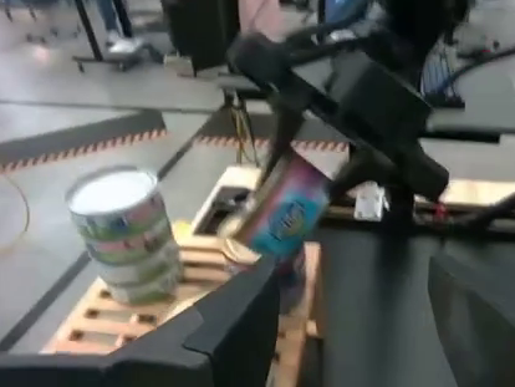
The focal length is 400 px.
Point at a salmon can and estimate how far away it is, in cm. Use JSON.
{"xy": [115, 202], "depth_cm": 38.0}
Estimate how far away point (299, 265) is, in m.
0.415
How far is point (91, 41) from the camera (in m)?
4.181
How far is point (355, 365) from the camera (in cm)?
55.1
